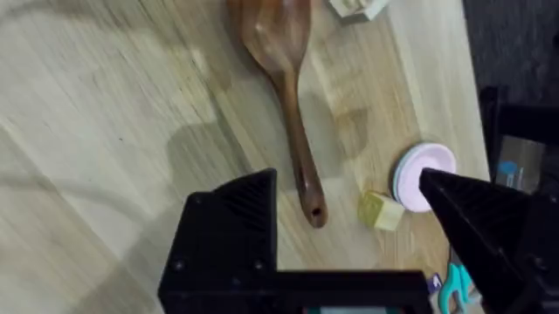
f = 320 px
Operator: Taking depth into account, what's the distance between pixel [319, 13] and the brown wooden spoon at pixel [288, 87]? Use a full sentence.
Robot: The estimated distance from the brown wooden spoon at pixel [288, 87] to pixel [319, 13] is 75 mm.
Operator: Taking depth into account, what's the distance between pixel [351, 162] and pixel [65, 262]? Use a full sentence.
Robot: The estimated distance from pixel [65, 262] to pixel [351, 162] is 271 mm.
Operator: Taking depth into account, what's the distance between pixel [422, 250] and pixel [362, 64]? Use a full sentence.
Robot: The estimated distance from pixel [362, 64] to pixel [422, 250] is 256 mm.
